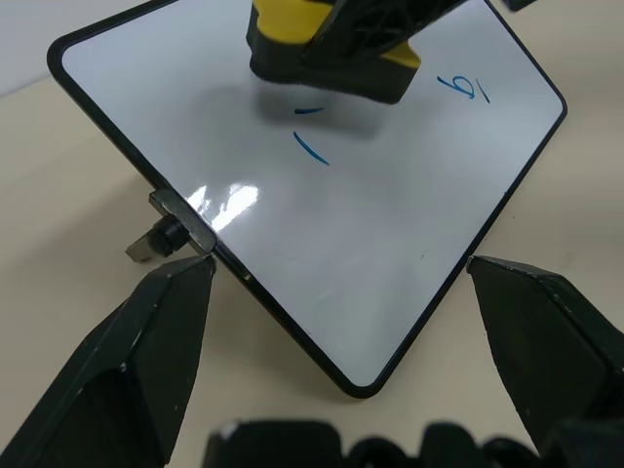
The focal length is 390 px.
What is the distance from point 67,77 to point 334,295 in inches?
5.45

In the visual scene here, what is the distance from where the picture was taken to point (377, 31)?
12.9 cm

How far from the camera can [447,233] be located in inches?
8.27

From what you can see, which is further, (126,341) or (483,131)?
(483,131)

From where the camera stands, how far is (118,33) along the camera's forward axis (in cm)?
15.7

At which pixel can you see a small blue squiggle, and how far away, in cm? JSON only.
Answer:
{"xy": [466, 90], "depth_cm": 24.2}

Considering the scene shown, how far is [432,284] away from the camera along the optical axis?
0.198m

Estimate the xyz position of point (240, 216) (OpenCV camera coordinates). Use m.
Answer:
(-0.030, -0.008, 0.161)

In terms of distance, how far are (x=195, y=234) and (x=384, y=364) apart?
10.2cm

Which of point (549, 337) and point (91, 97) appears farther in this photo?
point (91, 97)

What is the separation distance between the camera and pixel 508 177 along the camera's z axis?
247 millimetres

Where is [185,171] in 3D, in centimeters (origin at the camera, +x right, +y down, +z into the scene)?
(-5.1, -2.6, 15.6)

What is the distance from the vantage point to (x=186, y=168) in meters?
0.156

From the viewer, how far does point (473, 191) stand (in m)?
0.227

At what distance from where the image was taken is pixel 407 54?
145 mm

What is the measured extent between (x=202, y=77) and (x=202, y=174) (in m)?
0.044

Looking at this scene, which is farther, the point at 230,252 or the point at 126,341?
the point at 230,252

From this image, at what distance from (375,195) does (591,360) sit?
0.138 m
